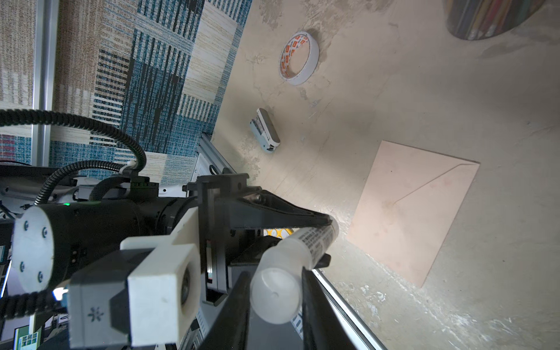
> Reading the photo left to right like a line of English text, do you come to the envelope after or before the photo's centre?
A) before
B) after
B
> Which way, right or left, would the tape roll travel in the picture if someone kicked it straight away from the envelope?
A) right
B) left
B
> Which of the tape roll or the envelope has the larger y coordinate if y increases upward in the image?
A) the tape roll
B) the envelope
A
> Suppose the tape roll and the envelope were aligned directly in front of the lens, one behind the other. Which would hide the other, the tape roll or the envelope?
A) the envelope
B) the tape roll
A
> In a camera frame with z pointing forward, is the z-offset from the tape roll to the envelope negative or positive?
A) negative
B) positive
A
